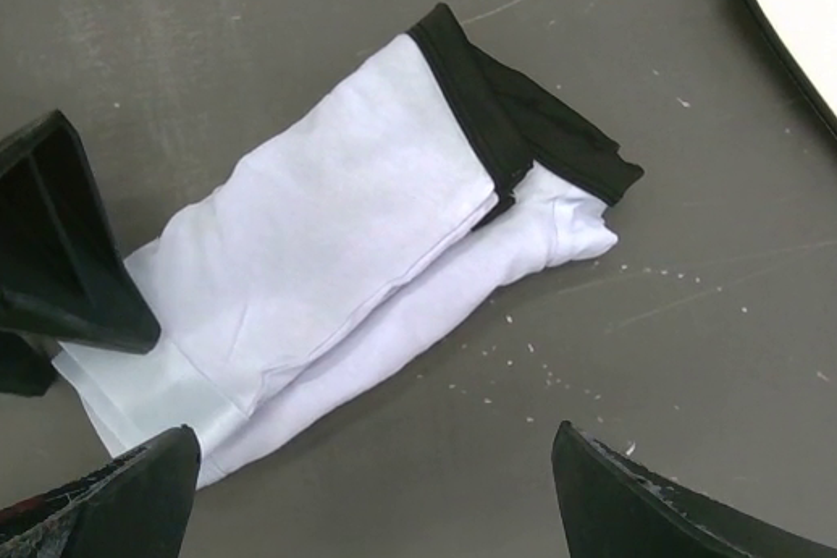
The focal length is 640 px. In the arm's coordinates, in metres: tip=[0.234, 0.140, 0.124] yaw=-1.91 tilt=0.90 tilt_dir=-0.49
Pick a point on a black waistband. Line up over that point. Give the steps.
Black waistband: pixel (514, 123)
Spot straight below the gripper: (331, 414)
Error right in the picture ≈ 0.068 m
Error up in the picture ≈ 0.113 m
Picture right, in the arm's axes = (cos(yaw), sin(yaw)) = (cos(-1.91), sin(-1.91)) = (-0.333, -0.943)
Picture up, in the arm's axes = (-sin(yaw), cos(yaw)) = (0.943, -0.333)
Move = error right × picture right + error up × picture up = 0.068 × (-0.333, -0.943) + 0.113 × (0.943, -0.333) = (0.084, -0.102) m
Goal = tip + move = (0.234, 0.140) + (0.084, -0.102) = (0.318, 0.038) m
Distance to move = √(0.084² + (-0.102)²) = 0.132 m
Lined up to begin with (within 0.02 m)? 0.132 ≥ 0.02, so no
